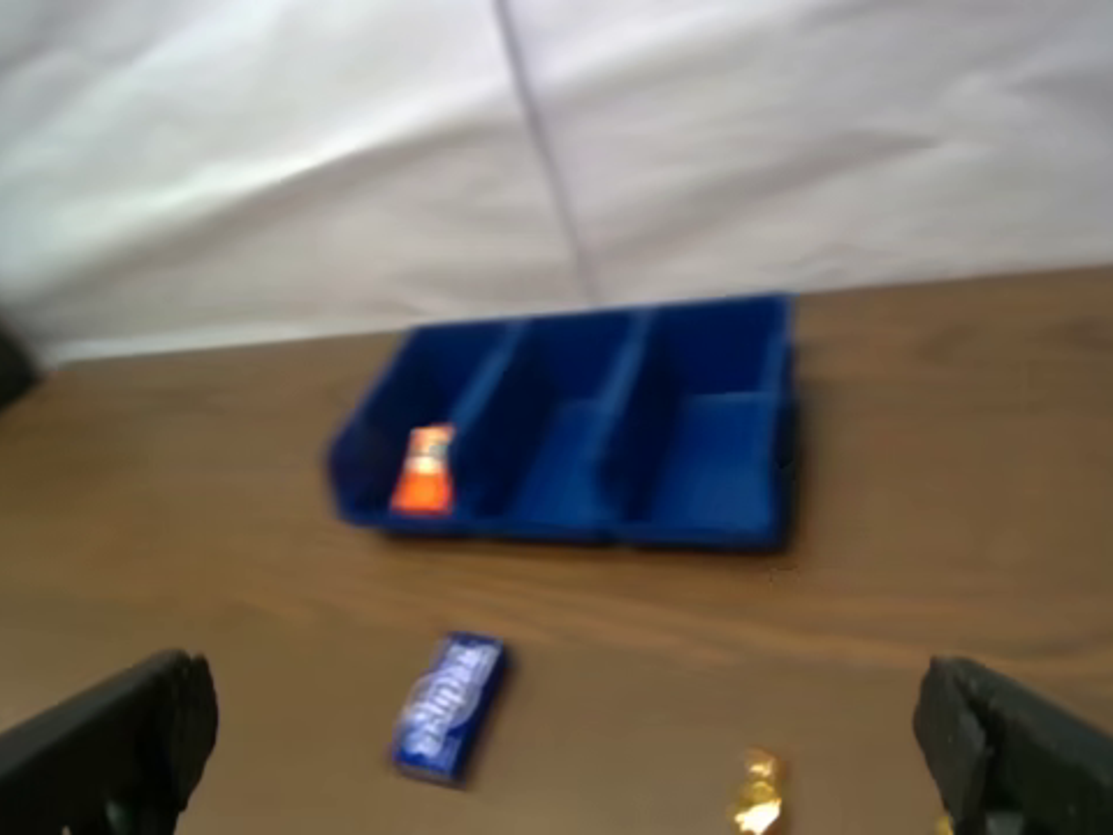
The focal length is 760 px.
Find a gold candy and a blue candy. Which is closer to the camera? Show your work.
Gold candy: pixel (757, 787), depth ~ 33.5 cm
Blue candy: pixel (453, 706), depth ~ 39.5 cm
Compare the depths: 33.5 < 39.5
Closer to the camera: gold candy
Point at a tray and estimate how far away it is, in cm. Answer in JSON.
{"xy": [706, 441], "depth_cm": 52.0}
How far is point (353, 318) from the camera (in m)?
0.799
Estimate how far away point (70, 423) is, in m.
0.851
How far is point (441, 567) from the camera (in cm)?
50.9
